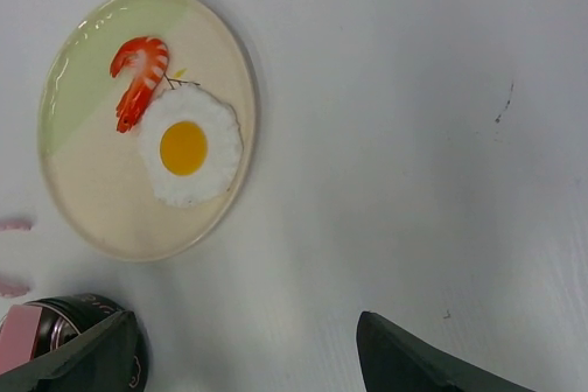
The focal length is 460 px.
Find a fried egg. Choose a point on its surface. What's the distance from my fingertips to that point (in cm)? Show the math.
Where the fingertips would meet: pixel (245, 323), depth ≈ 14.9 cm
Fried egg: pixel (190, 145), depth ≈ 33.6 cm
Ahead = object depth - fingertip depth = 33.6 - 14.9 = 18.7 cm
Right of the fingertips ≈ -4.2 cm
Down from the fingertips ≈ -10.7 cm
Distance = √(ahead² + right² + down²) = √(18.7² + (-4.2)² + (-10.7)²) = 22.0 cm
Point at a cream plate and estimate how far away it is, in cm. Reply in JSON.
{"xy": [95, 172], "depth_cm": 38.4}
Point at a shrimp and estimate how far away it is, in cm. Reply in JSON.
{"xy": [144, 54], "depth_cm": 34.5}
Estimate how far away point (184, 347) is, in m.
0.37
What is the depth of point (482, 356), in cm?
27.8
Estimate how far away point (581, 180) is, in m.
0.25
